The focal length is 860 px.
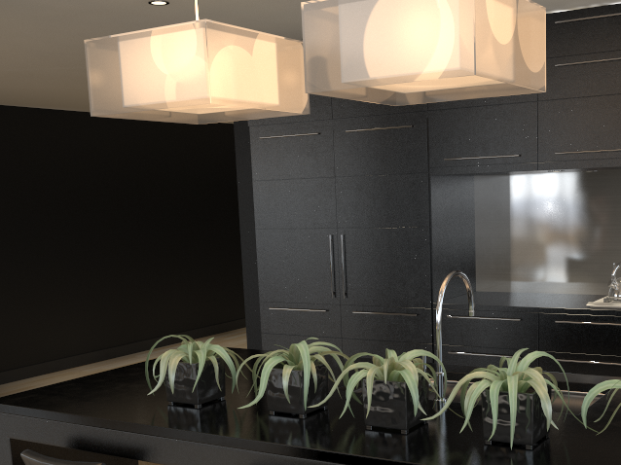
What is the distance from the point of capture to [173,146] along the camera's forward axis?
1084cm

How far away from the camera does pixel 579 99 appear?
491cm

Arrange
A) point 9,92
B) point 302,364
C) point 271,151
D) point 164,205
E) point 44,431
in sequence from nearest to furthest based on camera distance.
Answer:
point 302,364
point 44,431
point 271,151
point 9,92
point 164,205

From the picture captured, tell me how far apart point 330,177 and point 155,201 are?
16.5 ft

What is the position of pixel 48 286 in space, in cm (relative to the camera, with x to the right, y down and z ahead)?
(-274, 58, 924)

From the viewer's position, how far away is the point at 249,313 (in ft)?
21.0

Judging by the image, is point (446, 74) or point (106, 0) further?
point (106, 0)

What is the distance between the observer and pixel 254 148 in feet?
20.5

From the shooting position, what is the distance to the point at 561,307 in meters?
5.04

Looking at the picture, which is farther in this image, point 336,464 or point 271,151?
point 271,151

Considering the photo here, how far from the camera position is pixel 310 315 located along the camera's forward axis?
6.07 m

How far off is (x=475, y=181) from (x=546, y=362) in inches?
59.5

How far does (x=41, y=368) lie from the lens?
29.9ft

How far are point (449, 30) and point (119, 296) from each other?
823 cm

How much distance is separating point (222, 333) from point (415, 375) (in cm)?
920

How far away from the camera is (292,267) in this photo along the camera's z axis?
20.1ft

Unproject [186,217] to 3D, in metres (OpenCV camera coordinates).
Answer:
(-1.54, -0.17, 10.99)

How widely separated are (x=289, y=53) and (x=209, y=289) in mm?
8368

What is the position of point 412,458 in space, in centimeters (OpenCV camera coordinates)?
(26, 58, 214)

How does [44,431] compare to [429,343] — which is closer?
[44,431]

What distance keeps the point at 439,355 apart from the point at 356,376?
38 cm

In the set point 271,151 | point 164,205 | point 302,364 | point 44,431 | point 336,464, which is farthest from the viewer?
point 164,205

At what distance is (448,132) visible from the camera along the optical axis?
17.7ft
